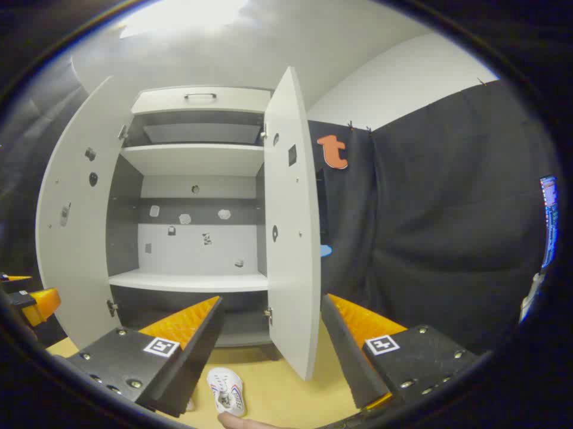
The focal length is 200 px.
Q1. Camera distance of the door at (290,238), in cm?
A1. The door at (290,238) sits about 32.5 cm away.

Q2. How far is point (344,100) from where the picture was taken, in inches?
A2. 61.6 in from the camera.

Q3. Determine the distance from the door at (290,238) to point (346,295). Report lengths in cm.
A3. The distance is about 94.1 cm.

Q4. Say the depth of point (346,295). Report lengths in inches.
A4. About 40.4 in from the camera.

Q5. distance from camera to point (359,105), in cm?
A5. Its depth is about 138.1 cm.

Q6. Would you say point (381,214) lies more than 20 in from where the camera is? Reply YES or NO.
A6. YES

